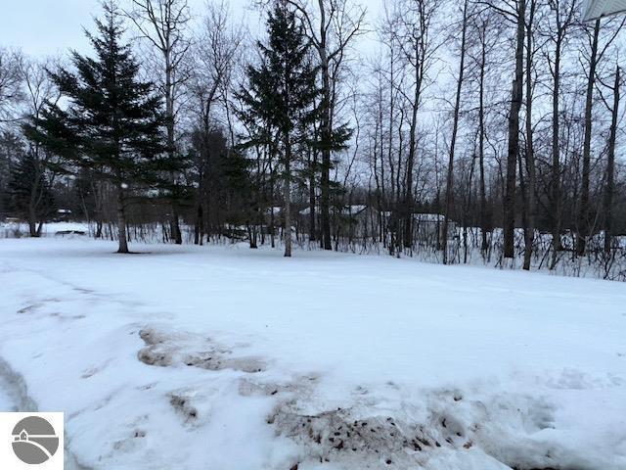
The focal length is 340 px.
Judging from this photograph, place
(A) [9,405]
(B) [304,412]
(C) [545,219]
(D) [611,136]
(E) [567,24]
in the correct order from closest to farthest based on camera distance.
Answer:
(B) [304,412] < (A) [9,405] < (E) [567,24] < (D) [611,136] < (C) [545,219]

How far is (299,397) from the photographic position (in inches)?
95.3

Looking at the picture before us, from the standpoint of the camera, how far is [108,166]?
13.3 meters

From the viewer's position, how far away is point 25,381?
9.55 ft

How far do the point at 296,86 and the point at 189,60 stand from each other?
1045 centimetres

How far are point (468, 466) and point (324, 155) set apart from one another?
13179 millimetres

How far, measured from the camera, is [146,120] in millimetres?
14016

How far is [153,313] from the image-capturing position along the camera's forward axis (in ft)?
14.5

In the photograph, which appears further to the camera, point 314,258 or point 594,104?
point 594,104

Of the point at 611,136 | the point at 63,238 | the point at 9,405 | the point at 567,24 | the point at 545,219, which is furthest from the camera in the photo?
the point at 63,238

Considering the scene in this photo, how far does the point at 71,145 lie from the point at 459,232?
67.3 ft

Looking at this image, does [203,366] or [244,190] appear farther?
[244,190]

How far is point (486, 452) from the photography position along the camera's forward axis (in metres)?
2.05

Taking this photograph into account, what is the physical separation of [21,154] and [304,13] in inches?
1159

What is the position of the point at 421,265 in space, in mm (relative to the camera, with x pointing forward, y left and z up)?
(10250, -3237, -923)

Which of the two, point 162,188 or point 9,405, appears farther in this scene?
point 162,188

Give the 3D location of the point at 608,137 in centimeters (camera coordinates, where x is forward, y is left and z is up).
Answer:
(1580, -1366, 449)

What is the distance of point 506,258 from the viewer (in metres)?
13.5

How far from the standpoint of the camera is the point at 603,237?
1516 centimetres

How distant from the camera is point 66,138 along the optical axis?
496 inches

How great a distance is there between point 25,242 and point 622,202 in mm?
32093

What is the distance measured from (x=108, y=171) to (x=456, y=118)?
15.4 metres

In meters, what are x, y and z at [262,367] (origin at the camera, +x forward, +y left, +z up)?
(2.86, 0.42, -1.11)
